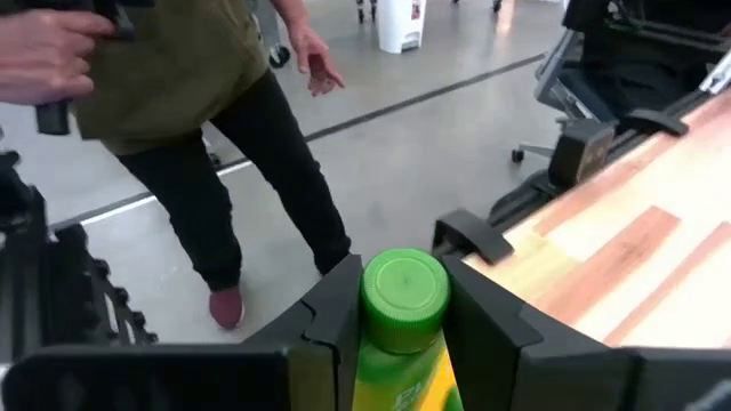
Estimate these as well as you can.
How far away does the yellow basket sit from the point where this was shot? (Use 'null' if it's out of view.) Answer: null
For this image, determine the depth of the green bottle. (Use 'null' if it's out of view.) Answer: The green bottle sits about 8.4 cm away.
